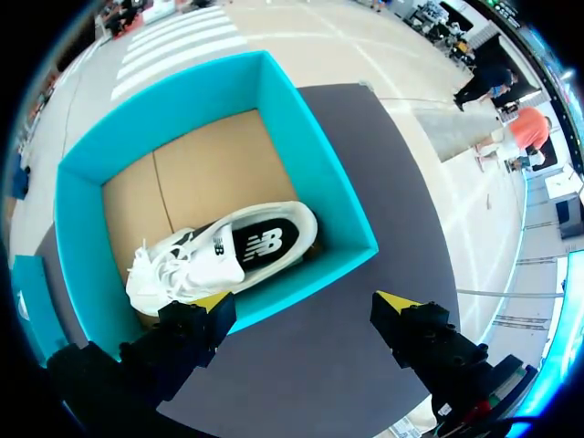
The white shoe located at [229, 251] — depth? (in cm) Round it.
The white shoe located at [229, 251] appears at a camera distance of 17 cm.
Where along the depth axis is point [326, 224], counting from the camera? (in cm) Round it.
The distance from the camera to point [326, 224] comes out to 25 cm.
please estimate depth for point [199, 184]
(in cm) Round it.
The estimated depth of point [199, 184] from the camera is 27 cm.
Who's closer to the camera, point [201, 74] or point [395, 138]?
Looking at point [201, 74] and point [395, 138], the camera sits closer to point [201, 74].
What distance separates the white shoe located at [229, 251] from point [201, 74]? (in cm) Round it.
A straight line from the white shoe located at [229, 251] to point [201, 74] would be 23 cm long.
Distance of point [396, 276] from the lens? (in cm) Round it.
Seen from the camera, point [396, 276] lies at a depth of 34 cm.
I'm trying to figure out if point [345, 107] or point [424, 171] is closer to the camera. Which?
Between point [345, 107] and point [424, 171], the one closer to the camera is point [345, 107].
